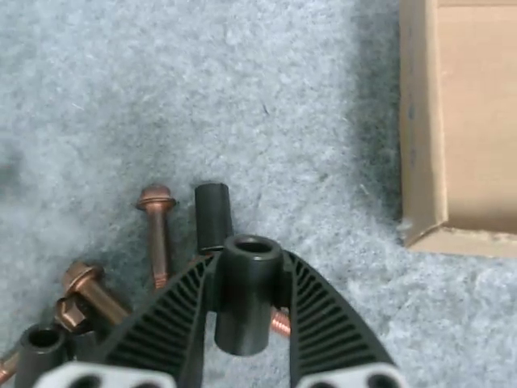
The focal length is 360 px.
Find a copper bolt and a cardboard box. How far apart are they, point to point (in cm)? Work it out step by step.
Copper bolt: at (79, 278), depth ≈ 17.5 cm
Cardboard box: at (458, 44), depth ≈ 20.3 cm
Gap in the image plane ≈ 23.1 cm
Depth gap = 20.3 - 17.5 = 2.8 cm
Straight-line distance = √(gap in the image plane² + depth gap²) = √(23.1² + 2.8²) = 23.3 cm
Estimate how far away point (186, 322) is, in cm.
9.1
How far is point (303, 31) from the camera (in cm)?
22.0
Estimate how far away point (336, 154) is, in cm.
19.2
